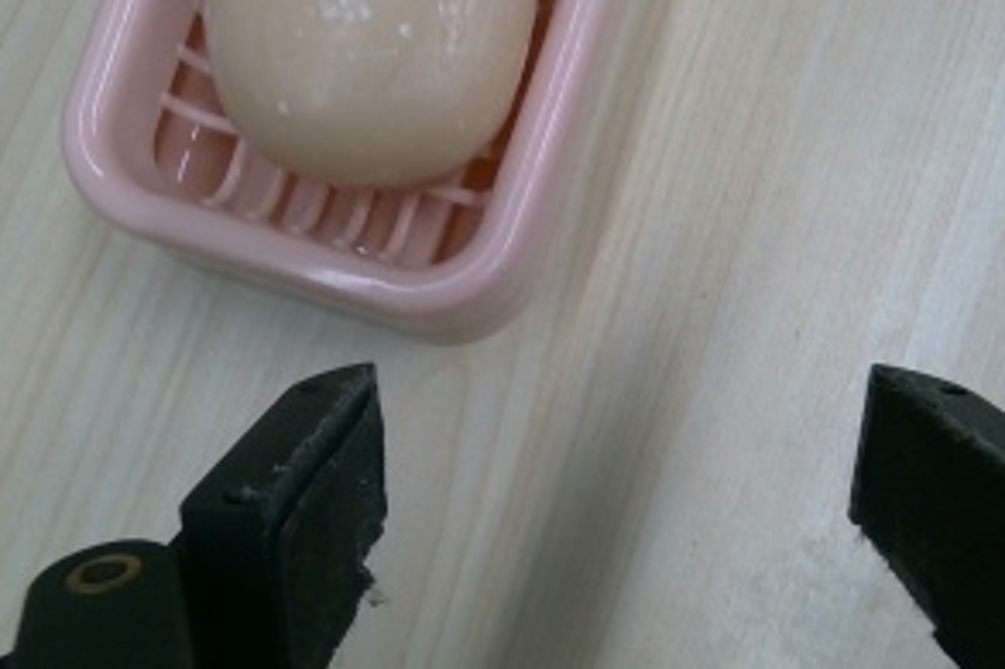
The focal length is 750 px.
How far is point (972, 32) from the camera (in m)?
0.160
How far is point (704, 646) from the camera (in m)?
0.153
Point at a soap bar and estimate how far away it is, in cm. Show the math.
Position in the image: (365, 46)
Opposite edges: (214, 72), (519, 72)
Size in the image = 519 - 214 = 305 px
Real size ≈ 5.0 cm
Distance from the camera = focal length · real size / size in the image = 750 · 5.0 / 305 = 12.3 cm
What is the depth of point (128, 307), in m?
0.159
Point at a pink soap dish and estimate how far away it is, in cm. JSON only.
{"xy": [416, 286], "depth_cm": 12.7}
